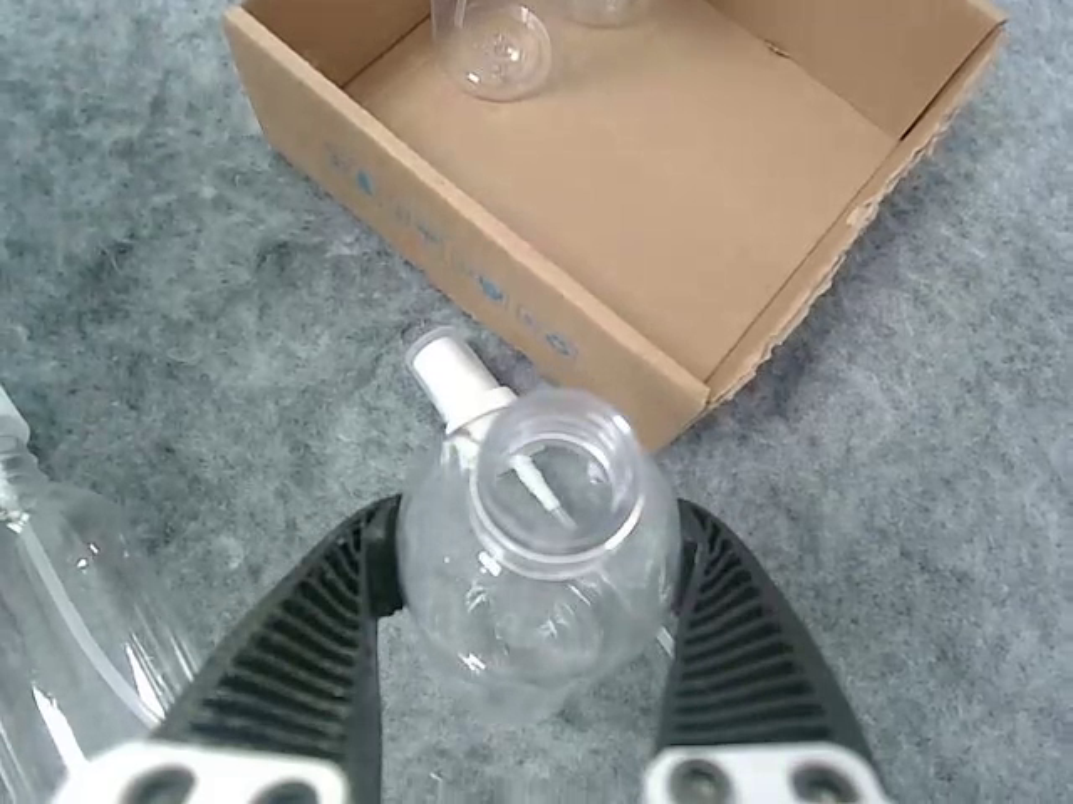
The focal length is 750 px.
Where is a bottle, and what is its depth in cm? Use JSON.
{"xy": [539, 526], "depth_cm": 11.2}
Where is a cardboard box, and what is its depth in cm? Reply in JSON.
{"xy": [642, 221], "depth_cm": 24.1}
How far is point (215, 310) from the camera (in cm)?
22.0
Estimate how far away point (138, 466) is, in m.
0.204
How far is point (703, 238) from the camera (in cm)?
24.2
